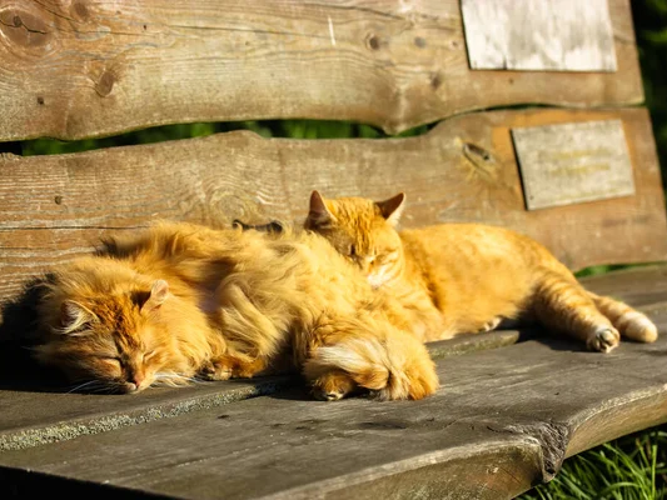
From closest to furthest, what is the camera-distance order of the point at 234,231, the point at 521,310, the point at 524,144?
the point at 234,231 < the point at 521,310 < the point at 524,144

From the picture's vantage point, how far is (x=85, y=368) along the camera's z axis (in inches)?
105

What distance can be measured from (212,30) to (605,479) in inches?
86.5

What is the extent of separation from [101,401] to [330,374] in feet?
2.07

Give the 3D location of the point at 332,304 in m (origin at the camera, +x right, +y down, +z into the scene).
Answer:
(0.00, 0.17, 2.89)

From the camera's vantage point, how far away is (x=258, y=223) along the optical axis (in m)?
3.58

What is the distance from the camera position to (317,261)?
3.06 metres

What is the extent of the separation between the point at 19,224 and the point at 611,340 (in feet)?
6.82

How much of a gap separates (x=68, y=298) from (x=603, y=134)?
312 centimetres

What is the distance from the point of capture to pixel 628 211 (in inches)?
193

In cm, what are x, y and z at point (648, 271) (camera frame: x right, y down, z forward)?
(171, 12, 501)

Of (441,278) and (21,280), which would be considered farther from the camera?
(441,278)

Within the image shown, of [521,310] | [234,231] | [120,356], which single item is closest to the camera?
[120,356]

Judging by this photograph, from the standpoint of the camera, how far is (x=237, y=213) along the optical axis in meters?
3.53

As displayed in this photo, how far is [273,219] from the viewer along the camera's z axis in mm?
3629

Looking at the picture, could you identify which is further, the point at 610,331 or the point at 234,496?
the point at 610,331

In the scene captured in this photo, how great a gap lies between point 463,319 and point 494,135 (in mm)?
1186

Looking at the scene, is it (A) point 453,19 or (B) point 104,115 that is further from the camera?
(A) point 453,19

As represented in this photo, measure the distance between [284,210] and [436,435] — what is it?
1.65 m

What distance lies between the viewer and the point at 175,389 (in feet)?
8.84

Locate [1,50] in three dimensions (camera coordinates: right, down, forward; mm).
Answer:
(-1037, -624, 2914)

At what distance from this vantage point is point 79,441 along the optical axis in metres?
2.24

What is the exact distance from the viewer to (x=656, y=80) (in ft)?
23.8
